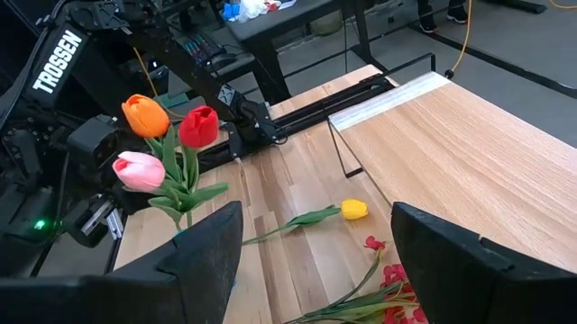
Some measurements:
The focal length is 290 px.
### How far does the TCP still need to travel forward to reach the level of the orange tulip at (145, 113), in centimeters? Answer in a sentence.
Moving straight along its axis, the tool tip reaches the level of the orange tulip at (145, 113) after 21.0 centimeters.

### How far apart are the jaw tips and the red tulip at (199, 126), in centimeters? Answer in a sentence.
Distance from the claw tips to the red tulip at (199, 126) is estimated at 22.4 centimeters.

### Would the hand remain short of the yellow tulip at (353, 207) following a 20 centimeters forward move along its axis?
yes

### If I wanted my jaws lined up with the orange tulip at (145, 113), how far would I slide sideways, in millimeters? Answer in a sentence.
The TCP must translate sideways to align with the orange tulip at (145, 113), by 168 millimeters left.

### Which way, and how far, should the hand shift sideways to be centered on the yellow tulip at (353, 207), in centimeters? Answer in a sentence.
Centering the tool tip on the yellow tulip at (353, 207) calls for a sideways translation of 9.0 centimeters right.

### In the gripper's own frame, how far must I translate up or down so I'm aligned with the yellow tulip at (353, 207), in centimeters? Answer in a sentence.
The gripper's vertical error to the yellow tulip at (353, 207), expressed in its own frame, is 19.0 centimeters down.

